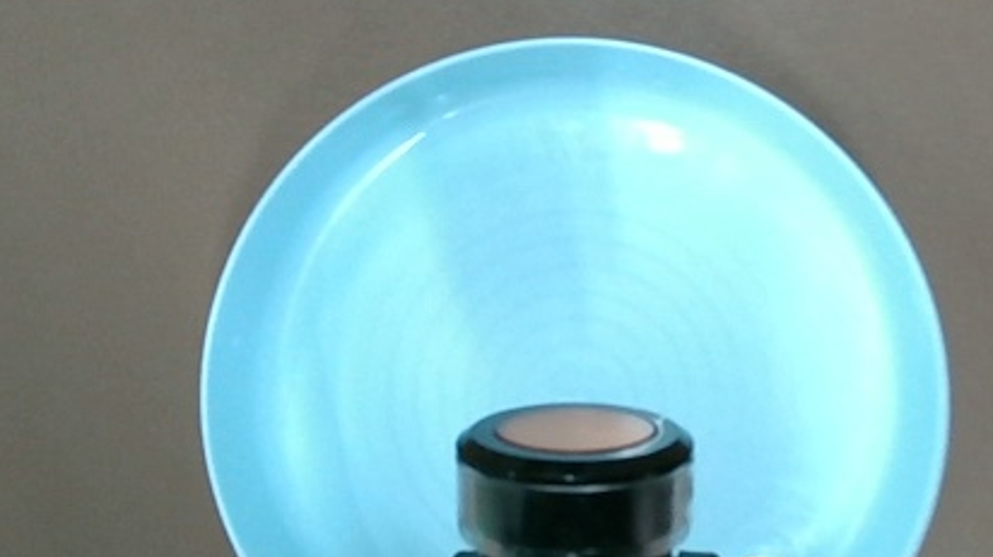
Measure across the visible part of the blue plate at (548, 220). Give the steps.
True size ≈ 18.2 cm
Edges: (208, 339), (943, 359)
Size in pixels = √((943 - 208)² + (359 - 339)²) = 735 px
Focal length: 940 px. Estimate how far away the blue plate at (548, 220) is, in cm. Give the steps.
Distance from the camera = focal length · true size / size in pixels = 940 · 18.2 / 735 = 23.3 cm
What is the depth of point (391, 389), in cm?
24.6
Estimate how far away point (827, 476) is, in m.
0.25
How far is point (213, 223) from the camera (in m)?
0.24
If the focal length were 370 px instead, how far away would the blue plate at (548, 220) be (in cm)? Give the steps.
Distance from the camera = focal length · true size / size in pixels = 370 · 18.2 / 735 = 9.2 cm
